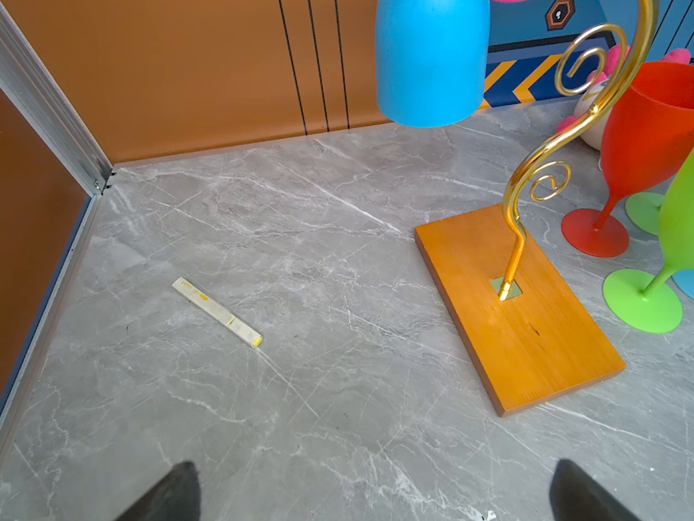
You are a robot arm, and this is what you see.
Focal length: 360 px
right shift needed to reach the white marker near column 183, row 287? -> no
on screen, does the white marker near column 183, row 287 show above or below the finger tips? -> above
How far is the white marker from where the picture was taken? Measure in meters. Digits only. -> 0.406
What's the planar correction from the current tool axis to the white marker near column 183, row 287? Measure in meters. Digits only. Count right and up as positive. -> [-0.212, -0.105]
